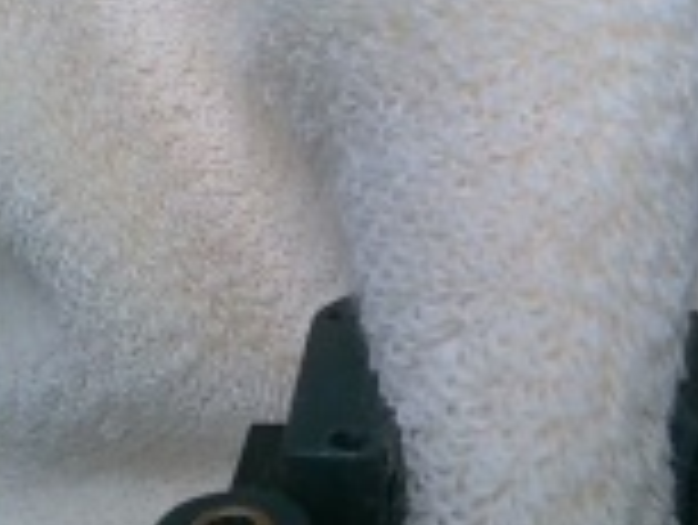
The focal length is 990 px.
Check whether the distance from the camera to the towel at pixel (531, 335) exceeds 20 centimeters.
No

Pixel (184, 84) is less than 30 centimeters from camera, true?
Yes

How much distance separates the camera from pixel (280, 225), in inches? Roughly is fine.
It's 5 inches away.

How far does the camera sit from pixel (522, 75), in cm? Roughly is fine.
Close to 9 centimeters.

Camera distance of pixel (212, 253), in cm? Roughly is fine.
It's about 12 centimeters away.

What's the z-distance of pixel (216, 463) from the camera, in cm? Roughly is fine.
13 centimeters from the camera.

